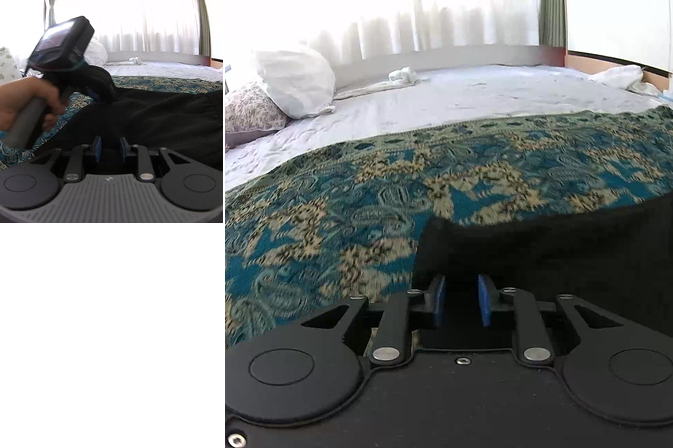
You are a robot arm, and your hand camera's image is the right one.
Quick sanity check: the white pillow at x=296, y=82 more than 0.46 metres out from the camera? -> yes
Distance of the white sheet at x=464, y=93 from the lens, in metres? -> 0.71
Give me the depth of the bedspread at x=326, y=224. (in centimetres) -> 25
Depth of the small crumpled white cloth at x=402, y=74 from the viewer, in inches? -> 38
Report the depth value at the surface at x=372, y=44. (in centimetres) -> 115
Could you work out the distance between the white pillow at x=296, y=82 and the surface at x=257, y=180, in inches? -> 21
